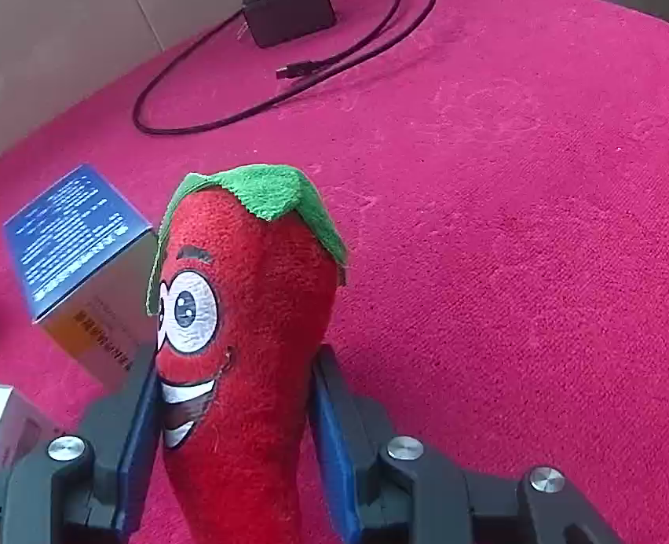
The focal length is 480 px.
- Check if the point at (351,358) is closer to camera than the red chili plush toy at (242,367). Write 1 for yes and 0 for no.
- 0
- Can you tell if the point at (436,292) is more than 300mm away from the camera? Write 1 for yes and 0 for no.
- 0
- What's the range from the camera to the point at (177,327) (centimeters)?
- 9.8cm
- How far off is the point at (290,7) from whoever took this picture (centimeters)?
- 33.0cm
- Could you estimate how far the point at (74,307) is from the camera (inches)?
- 5.5in
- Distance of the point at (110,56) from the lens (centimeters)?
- 39.7cm
